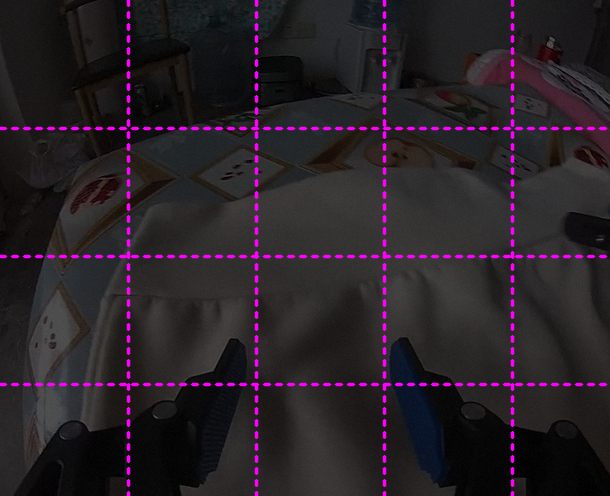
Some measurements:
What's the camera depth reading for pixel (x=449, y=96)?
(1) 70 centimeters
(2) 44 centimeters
2
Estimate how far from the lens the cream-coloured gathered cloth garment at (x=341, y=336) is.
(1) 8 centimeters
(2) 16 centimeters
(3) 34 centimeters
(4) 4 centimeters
2
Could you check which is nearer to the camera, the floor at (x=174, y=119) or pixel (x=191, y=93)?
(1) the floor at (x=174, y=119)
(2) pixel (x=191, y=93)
2
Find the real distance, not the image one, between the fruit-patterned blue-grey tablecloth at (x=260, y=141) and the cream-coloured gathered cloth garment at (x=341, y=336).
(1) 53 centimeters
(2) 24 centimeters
2
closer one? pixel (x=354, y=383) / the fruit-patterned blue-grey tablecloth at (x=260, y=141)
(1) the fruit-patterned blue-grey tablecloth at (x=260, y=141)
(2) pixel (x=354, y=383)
2
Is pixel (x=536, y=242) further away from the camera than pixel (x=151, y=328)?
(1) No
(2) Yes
2
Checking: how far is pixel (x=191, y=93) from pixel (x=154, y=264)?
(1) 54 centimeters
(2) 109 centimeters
2
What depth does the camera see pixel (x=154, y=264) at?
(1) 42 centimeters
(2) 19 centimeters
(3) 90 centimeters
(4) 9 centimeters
2
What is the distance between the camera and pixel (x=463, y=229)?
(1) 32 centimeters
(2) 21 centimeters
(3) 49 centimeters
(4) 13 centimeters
2
